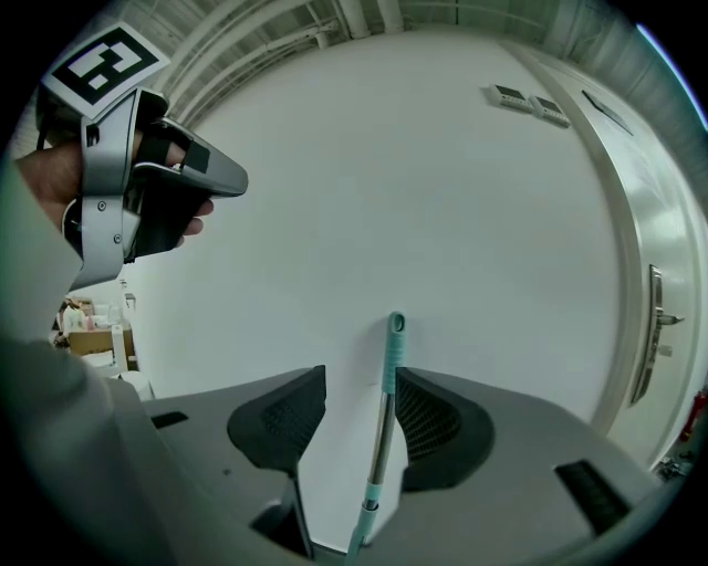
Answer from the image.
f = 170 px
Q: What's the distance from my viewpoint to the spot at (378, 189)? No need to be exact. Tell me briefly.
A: Estimated at 22 cm.
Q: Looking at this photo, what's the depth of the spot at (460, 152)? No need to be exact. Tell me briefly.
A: The depth is 20 cm.
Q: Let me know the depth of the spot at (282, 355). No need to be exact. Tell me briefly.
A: That's 23 cm.
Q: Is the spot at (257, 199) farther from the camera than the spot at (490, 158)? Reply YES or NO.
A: YES
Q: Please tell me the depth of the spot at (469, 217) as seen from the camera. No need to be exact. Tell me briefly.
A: Somewhere near 19 cm.
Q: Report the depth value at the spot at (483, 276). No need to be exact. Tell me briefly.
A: Roughly 18 cm from the viewpoint.
